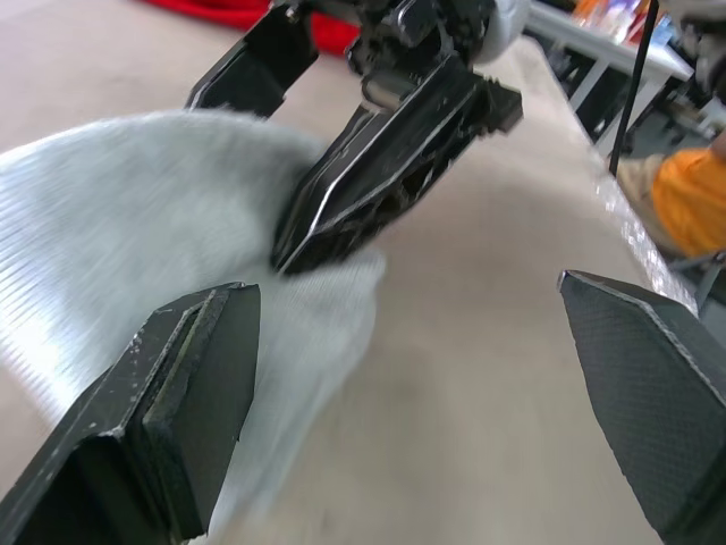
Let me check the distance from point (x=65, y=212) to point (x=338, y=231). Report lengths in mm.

roughly 63mm

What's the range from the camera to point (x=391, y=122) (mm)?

roughly 122mm

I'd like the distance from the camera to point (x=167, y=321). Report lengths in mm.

roughly 71mm

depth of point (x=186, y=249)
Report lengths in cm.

roughly 10.1cm

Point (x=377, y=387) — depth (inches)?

roughly 4.8in

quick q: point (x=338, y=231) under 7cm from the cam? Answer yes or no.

no

